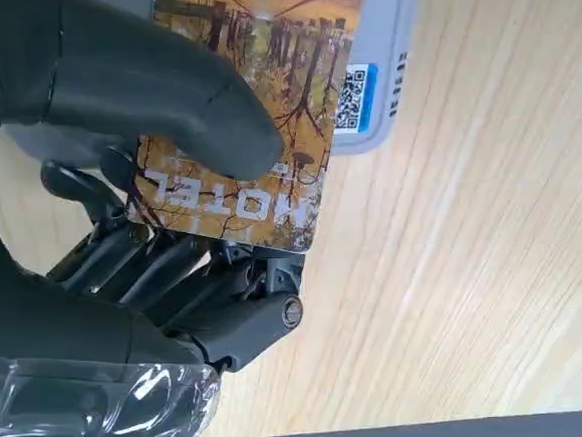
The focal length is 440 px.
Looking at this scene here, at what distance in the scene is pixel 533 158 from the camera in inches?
6.60

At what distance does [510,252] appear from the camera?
19.1 cm

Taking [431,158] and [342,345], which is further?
[342,345]

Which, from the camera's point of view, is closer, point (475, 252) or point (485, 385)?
point (475, 252)

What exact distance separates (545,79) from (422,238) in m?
0.069

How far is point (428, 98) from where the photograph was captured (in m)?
0.140

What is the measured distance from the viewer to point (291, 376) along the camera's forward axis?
20.5 centimetres

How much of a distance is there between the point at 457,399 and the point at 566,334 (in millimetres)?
65

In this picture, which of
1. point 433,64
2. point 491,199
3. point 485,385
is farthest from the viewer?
point 485,385

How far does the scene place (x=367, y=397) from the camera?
22.6 cm

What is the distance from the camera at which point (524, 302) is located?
210 mm

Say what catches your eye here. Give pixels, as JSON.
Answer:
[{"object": "flat grey card sensor", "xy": [386, 61]}]

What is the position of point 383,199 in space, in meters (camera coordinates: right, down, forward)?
(0.033, -0.007, 0.159)

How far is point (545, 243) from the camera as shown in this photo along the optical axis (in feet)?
0.630

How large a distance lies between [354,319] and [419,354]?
0.153ft

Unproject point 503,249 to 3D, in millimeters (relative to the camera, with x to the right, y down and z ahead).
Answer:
(90, 13, 189)

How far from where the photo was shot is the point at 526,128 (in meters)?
0.160

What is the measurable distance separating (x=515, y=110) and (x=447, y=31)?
4.6cm
